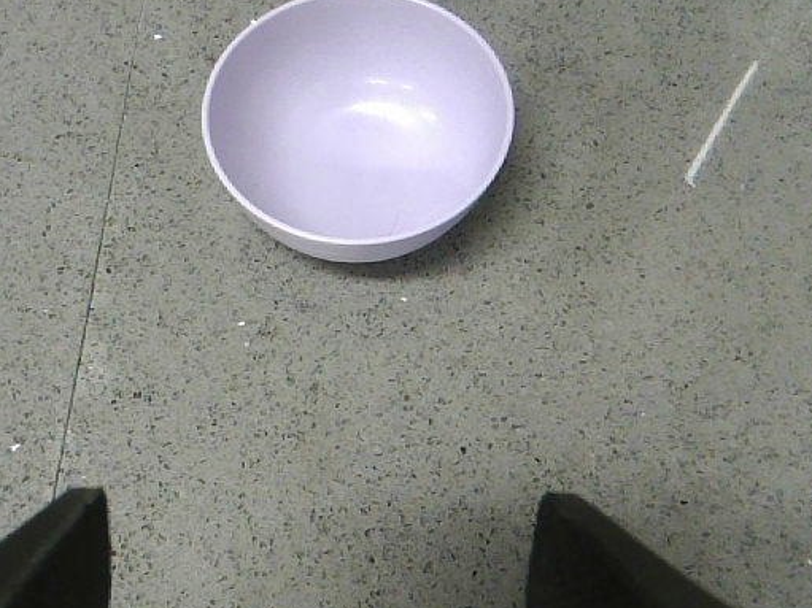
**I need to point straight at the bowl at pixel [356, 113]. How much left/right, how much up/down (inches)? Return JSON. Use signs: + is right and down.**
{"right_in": 0.6, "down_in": -1.6}

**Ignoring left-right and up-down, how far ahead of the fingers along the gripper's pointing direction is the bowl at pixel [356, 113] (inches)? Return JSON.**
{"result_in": 12.0}

